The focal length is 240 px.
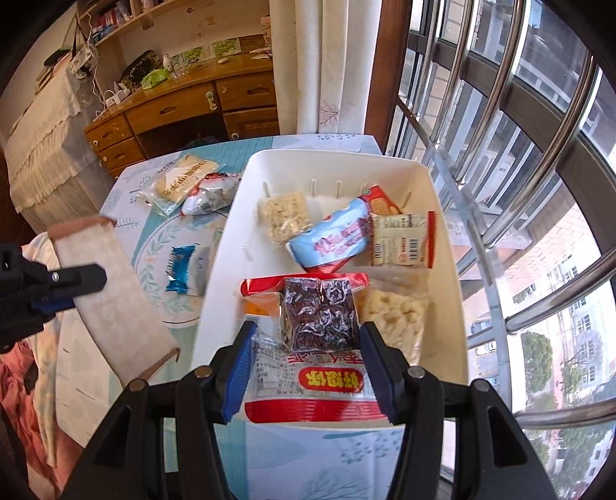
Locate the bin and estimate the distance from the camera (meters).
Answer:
(443, 239), 0.230 meters

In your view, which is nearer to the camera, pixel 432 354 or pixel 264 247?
pixel 432 354

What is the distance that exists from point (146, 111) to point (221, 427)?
1152 millimetres

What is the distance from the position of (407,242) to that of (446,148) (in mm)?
235

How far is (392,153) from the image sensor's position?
62.6cm

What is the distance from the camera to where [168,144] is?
3.455 feet

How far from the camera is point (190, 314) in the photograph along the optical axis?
0.28 metres

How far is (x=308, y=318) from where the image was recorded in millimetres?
115

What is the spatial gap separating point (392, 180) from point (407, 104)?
1.013 ft

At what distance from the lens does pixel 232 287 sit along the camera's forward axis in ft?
0.81

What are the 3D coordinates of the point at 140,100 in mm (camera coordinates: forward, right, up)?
(628, -727, 713)

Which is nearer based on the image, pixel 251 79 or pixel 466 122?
pixel 466 122

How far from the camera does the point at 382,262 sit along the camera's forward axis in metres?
0.27

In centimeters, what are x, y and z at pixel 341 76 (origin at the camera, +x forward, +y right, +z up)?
(30.8, 5.7, 32.8)

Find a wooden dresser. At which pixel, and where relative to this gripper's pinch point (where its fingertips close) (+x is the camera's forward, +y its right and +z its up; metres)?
(185, 108), offset (0.584, -0.511, 0.686)

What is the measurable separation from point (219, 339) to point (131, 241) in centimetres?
28.9

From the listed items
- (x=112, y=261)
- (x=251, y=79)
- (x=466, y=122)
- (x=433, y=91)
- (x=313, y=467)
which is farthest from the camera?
(x=251, y=79)

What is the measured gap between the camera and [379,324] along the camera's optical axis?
0.20 metres

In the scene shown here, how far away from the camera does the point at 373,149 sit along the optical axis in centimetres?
42.6
